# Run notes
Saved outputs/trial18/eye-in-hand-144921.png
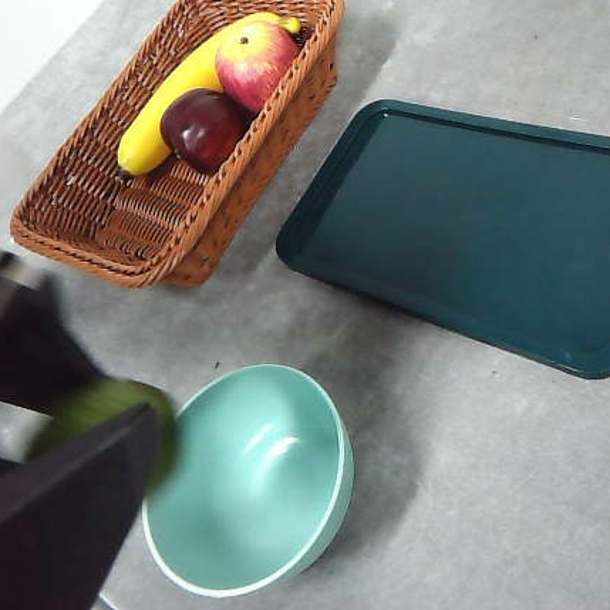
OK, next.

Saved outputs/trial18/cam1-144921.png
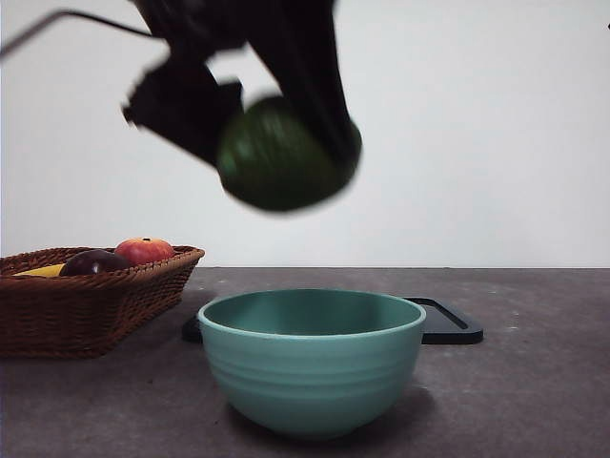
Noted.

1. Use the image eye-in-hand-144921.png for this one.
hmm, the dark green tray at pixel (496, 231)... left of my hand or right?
Right
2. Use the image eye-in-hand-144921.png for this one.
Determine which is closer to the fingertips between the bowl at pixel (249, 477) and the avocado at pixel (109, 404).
The avocado
